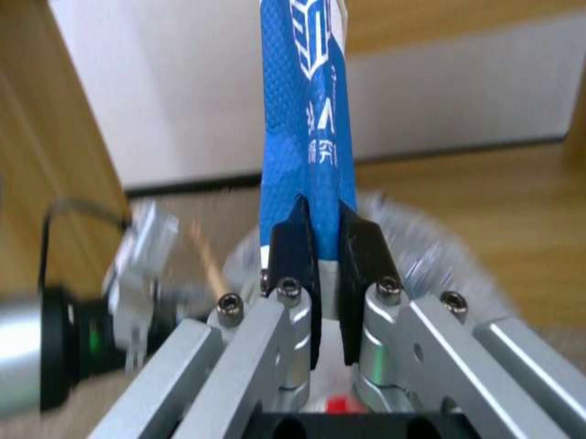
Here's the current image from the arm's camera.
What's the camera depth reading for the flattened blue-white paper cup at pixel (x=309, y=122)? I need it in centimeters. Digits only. 14.0
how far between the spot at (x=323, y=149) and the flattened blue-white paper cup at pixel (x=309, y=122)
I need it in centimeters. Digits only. 1.3
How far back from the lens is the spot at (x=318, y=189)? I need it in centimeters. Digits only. 13.4
